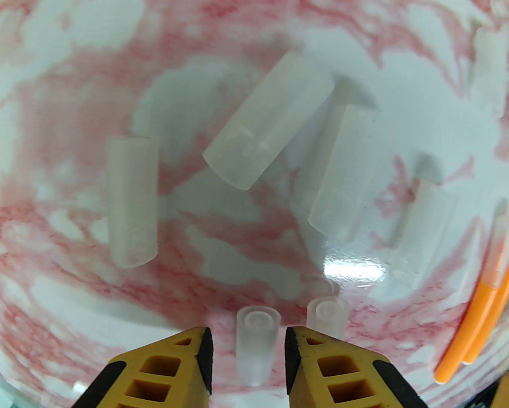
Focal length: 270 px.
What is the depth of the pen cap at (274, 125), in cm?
7.2
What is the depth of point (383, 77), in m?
0.066
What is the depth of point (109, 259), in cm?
8.5
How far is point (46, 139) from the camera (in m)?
0.069
